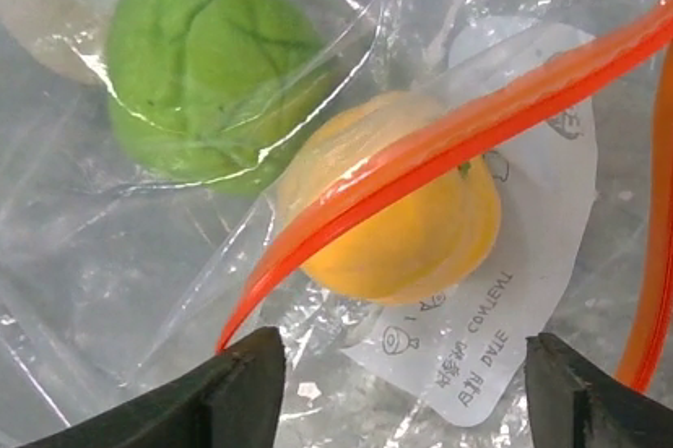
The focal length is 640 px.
Query: A robot computes the horizontal offset from the green fruit at pixel (208, 52) to the round orange-yellow fruit at pixel (421, 245) in image pixels, with x increasing rightward. Is that offset negative or positive?
Result: positive
Query: From the camera's view, which way would the green fruit at pixel (208, 52) have to be slid to move it toward the gripper, right or left?
Result: right
